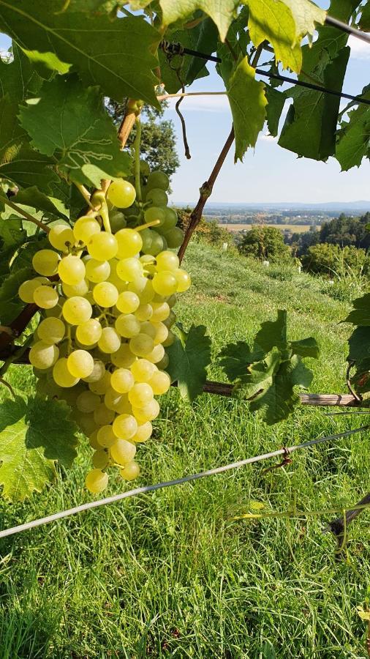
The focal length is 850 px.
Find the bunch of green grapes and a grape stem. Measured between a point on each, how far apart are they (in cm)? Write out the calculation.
Bunch of green grapes: at (107, 330), depth: about 49.4 cm
Grape stem: at (137, 159), depth: about 51.0 cm
Difference across the image: about 10.4 cm
Depth difference = 51.0 - 49.4 = 1.6 cm
Total distance = sqrt(difference across the image^2 + depth difference^2) = sqrt(10.4^2 + 1.6^2) = 10.5 cm
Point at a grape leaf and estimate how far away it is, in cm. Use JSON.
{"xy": [75, 132], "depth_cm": 46.9}
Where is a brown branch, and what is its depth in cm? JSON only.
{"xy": [211, 179], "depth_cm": 64.6}
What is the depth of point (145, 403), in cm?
52.0
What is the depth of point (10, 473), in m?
0.57
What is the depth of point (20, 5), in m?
0.46
